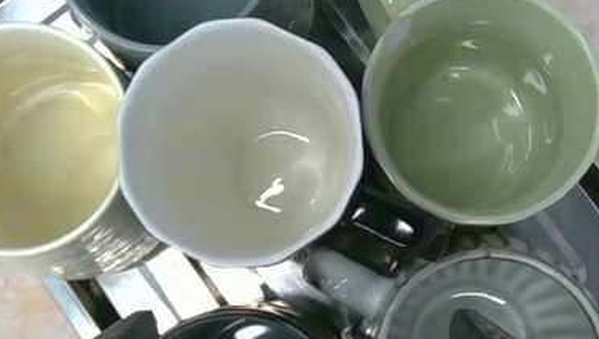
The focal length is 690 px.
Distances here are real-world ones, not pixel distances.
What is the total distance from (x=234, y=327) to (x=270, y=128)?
97 mm

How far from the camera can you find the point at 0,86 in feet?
1.030

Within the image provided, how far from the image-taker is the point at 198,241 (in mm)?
232

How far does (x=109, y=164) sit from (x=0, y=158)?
51 mm

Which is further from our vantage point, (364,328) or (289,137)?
(289,137)

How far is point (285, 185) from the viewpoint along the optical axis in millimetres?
321

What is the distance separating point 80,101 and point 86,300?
0.327ft

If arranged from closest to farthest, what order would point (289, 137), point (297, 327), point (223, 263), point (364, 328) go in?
1. point (223, 263)
2. point (297, 327)
3. point (364, 328)
4. point (289, 137)

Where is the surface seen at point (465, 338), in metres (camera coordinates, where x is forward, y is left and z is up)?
(0.132, -0.033, -0.033)

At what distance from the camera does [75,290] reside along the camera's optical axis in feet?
1.132

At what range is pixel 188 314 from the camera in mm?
340

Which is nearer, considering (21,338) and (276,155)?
(276,155)

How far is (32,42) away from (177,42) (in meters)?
0.081

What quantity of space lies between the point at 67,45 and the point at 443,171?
17.6 cm

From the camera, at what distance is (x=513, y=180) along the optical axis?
32.0 centimetres

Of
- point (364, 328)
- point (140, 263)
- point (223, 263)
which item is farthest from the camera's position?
point (140, 263)

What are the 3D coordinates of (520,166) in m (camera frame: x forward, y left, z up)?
(0.324, -0.104, 0.001)

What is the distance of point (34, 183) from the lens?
35.3 cm

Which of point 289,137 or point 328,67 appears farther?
point 289,137

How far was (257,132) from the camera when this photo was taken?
0.310 m

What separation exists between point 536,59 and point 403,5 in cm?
6.3

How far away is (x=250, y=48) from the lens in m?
0.246

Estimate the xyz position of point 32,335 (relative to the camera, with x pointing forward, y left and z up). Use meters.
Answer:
(0.348, 0.136, -0.084)
